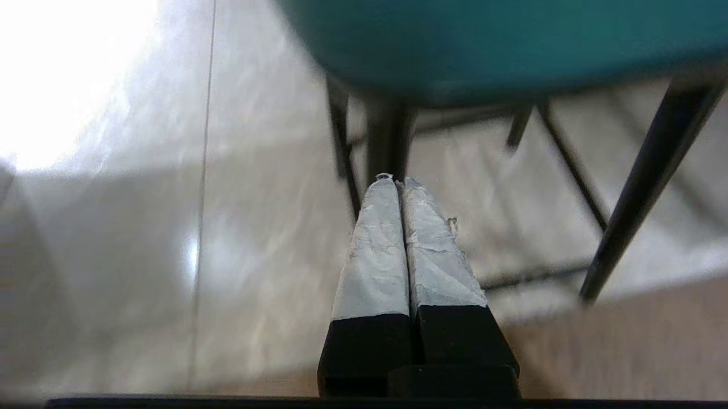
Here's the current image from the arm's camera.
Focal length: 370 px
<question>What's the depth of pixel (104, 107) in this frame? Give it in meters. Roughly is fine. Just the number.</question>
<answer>1.06</answer>
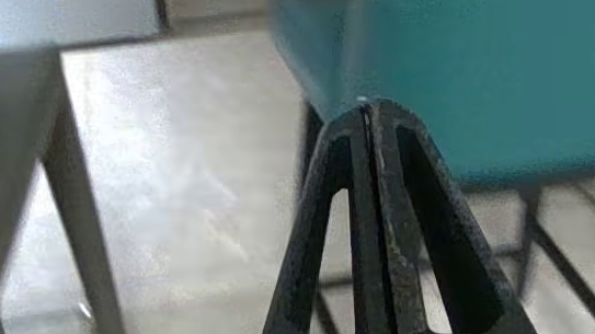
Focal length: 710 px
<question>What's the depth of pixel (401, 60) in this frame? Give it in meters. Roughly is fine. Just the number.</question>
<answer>0.50</answer>
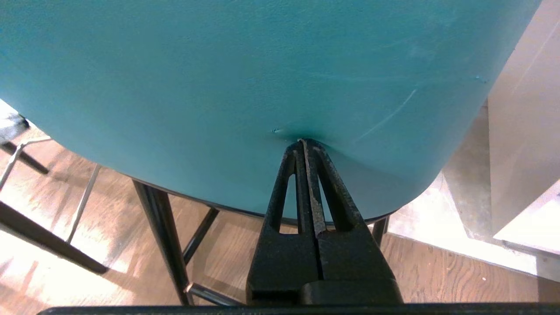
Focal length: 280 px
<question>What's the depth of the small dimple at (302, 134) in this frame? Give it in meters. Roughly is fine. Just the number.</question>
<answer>0.13</answer>
